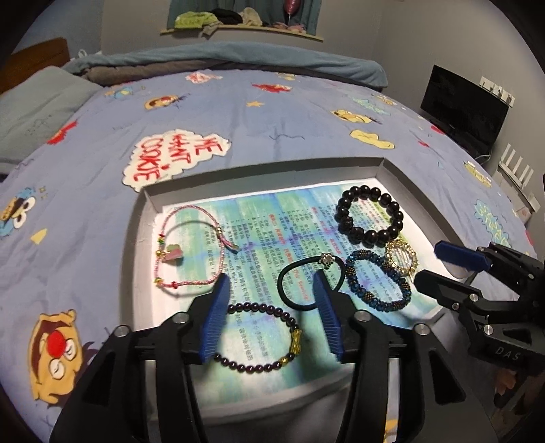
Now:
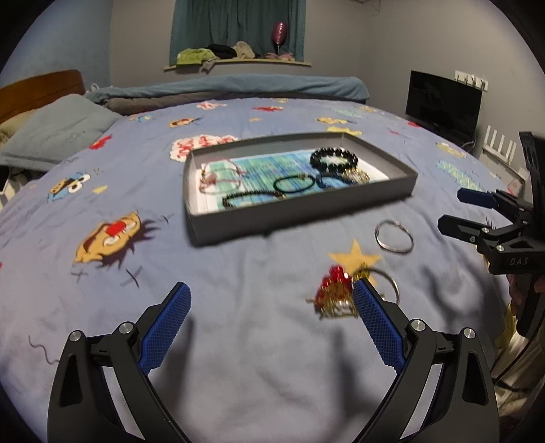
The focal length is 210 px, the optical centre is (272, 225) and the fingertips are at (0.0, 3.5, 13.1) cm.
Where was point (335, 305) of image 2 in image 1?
out of view
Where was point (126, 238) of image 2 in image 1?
[71, 372]
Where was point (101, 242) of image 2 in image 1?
[47, 366]
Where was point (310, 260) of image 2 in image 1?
out of view
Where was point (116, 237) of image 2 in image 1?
[60, 365]
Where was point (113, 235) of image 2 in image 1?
[57, 357]
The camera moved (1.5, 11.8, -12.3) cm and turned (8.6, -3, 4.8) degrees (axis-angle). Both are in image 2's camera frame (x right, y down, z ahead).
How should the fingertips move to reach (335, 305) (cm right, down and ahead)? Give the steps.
In image 1: out of view, so can't triangulate
Depth ≈ 14.0 cm
Right of the camera ≈ 4.6 cm
Down from the camera ≈ 5.8 cm
Offset = (right, down, depth) - fingertips = (4.6, 5.8, 14.0) - (0.0, 3.5, 13.1) = (4.6, 2.3, 0.9) cm
Is that point where the fingertips would close? no
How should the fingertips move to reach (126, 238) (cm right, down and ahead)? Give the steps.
In image 1: (71, 372)
Lens distortion: too large to triangulate
Depth ≈ 17.9 cm
Right of the camera ≈ -15.1 cm
Down from the camera ≈ 1.3 cm
Offset = (right, down, depth) - fingertips = (-15.1, 1.3, 17.9) - (0.0, 3.5, 13.1) = (-15.1, -2.2, 4.8) cm
Is that point where the fingertips would close? no
